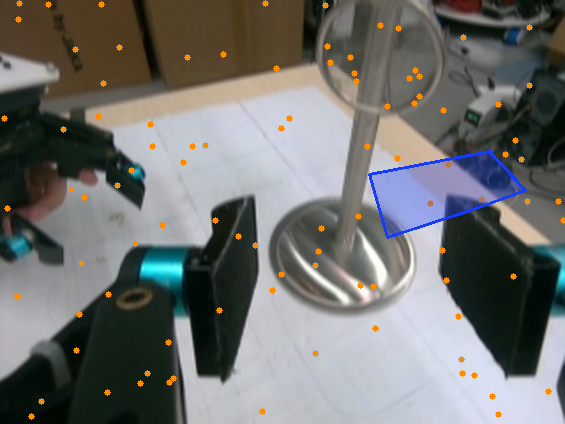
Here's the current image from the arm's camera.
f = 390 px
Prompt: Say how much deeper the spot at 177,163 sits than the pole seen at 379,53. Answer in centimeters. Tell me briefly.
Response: Estimated 27.9 cm.

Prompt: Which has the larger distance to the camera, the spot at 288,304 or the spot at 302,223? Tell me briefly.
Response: The spot at 302,223.

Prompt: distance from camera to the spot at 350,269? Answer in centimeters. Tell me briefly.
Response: Roughly 36.0 cm.

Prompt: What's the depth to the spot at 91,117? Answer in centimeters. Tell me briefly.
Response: Approximately 59.1 cm.

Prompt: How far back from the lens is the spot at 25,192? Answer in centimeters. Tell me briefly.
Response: Depth: 33.0 cm.

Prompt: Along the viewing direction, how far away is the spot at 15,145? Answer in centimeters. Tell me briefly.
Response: Roughly 29.8 cm.

